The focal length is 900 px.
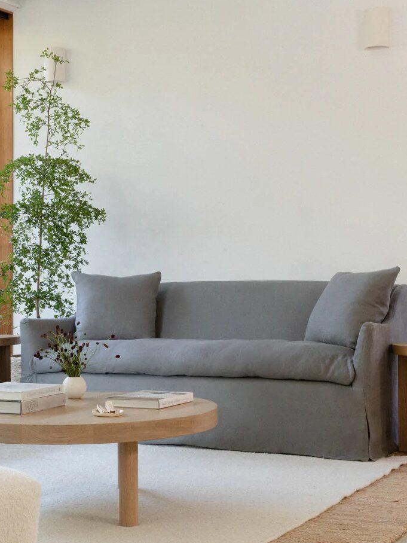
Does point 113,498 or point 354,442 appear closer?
point 113,498

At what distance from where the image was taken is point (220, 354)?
459cm

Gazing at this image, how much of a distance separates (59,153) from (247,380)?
2.69 metres

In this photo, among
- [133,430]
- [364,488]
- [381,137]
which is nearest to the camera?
[133,430]

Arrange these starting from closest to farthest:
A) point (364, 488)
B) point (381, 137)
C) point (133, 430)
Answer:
point (133, 430) < point (364, 488) < point (381, 137)

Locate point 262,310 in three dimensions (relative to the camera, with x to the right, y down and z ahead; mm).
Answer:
(337, 225, 5180)

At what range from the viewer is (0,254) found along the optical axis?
21.8 feet

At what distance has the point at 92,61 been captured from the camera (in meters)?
6.39

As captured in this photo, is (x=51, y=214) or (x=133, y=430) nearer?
(x=133, y=430)

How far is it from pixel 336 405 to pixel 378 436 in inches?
9.7

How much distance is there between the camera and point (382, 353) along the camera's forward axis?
14.5ft

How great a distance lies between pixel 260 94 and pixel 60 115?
136 centimetres

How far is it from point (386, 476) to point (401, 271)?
69.2 inches

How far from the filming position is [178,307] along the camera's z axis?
17.9ft

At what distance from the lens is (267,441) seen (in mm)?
4468

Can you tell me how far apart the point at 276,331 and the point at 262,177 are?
1.20 meters

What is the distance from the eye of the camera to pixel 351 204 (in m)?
5.57

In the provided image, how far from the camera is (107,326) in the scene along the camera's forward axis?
5.25 m

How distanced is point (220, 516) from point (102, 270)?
333cm

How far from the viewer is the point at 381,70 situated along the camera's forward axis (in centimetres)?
548

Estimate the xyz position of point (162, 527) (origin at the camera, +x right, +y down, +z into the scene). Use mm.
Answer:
(-138, 868, 3065)

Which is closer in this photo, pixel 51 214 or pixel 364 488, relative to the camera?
pixel 364 488

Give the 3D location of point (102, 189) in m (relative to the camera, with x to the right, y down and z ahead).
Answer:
(-0.72, -0.58, 6.34)
